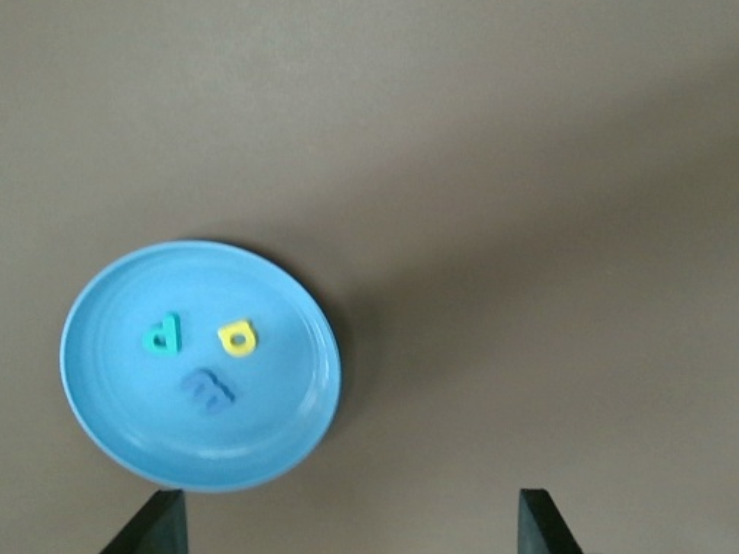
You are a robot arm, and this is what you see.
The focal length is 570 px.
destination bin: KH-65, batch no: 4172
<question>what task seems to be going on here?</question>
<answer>probably picking or placing toy letters</answer>
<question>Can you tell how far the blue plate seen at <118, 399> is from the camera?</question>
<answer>42.4 cm</answer>
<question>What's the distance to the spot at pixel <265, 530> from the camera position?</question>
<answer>47.7 cm</answer>
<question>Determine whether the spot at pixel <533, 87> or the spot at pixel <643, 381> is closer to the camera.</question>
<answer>the spot at pixel <533, 87></answer>
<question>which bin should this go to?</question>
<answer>bin KH-65</answer>
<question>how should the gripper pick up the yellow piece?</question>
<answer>pinch it gently by its outer edges, since it's small and lies flat.</answer>
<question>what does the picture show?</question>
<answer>a round plate with three small letter-shaped pieces on it sits on a plain brownish-grey surface, with the dark tips of a gripper at the bottom edge.</answer>
